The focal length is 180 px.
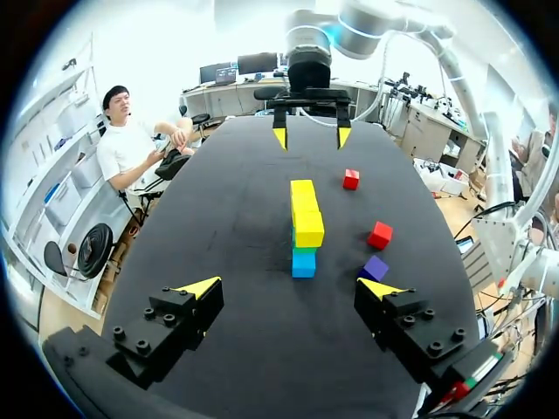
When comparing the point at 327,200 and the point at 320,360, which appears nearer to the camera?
the point at 320,360

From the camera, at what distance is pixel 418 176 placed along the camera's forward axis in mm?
429

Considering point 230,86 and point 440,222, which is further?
point 230,86

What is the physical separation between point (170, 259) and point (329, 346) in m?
0.278

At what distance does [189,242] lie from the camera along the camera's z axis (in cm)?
28.6

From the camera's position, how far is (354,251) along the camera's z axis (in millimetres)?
279

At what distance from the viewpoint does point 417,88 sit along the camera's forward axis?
4.394 ft

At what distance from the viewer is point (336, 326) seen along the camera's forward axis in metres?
0.200

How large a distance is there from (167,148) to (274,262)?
1138mm

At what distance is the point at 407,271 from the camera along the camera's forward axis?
24.7cm

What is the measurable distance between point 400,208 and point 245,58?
3088mm

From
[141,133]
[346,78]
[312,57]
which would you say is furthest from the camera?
[346,78]

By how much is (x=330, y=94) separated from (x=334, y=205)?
20.7 cm

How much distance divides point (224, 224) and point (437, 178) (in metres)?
2.068

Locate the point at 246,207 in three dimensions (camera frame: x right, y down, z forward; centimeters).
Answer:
(-7.8, -1.2, 34.4)

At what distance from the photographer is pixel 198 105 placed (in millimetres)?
2446

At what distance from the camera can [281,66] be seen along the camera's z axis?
215.4 centimetres

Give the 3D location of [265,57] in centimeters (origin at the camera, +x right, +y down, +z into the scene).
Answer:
(-33.7, -239.1, 203.8)

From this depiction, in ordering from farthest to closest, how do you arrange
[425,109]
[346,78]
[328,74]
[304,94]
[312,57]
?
[346,78], [425,109], [304,94], [328,74], [312,57]

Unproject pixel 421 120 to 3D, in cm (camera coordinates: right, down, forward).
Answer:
(139.0, -97.7, 135.6)

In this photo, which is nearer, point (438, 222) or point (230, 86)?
point (438, 222)

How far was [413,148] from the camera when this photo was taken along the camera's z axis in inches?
63.08

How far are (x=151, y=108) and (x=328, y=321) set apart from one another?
2489 mm
